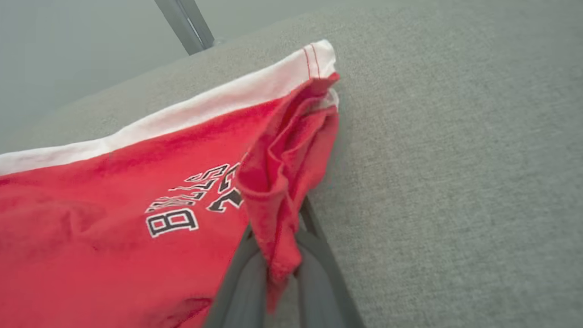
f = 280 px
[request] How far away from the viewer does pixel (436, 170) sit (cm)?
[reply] It's about 14.4 cm away.
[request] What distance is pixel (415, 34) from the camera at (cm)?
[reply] About 21.9 cm.
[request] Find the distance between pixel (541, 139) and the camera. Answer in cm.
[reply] 14.0 cm, roughly.
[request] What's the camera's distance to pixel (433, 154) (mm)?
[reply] The camera is 150 mm from pixel (433, 154).
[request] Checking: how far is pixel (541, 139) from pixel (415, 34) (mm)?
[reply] Estimated: 119 mm.
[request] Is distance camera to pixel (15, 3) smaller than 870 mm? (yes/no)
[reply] yes
